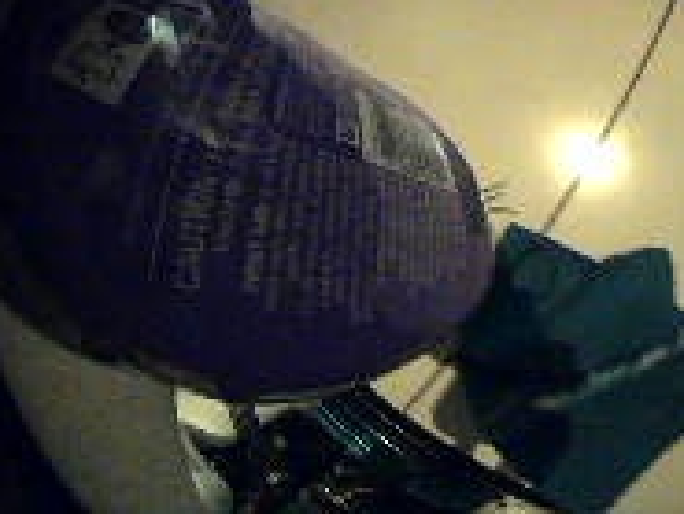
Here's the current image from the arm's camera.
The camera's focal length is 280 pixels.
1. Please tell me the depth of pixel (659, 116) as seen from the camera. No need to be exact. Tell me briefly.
From the viewpoint of this photo, pixel (659, 116) is 13 cm away.
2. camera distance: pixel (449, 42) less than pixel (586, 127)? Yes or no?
no
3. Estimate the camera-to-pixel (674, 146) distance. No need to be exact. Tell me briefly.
In camera coordinates, pixel (674, 146) has a depth of 12 cm.
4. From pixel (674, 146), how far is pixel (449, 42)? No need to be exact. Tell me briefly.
The direct distance between pixel (674, 146) and pixel (449, 42) works out to 31 cm.
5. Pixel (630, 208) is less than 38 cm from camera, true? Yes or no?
yes
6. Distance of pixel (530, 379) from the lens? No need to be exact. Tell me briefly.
Pixel (530, 379) lies at roughly 21 cm from the camera.
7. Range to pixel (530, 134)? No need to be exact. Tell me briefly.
Relative to the camera, pixel (530, 134) sits at a depth of 22 cm.
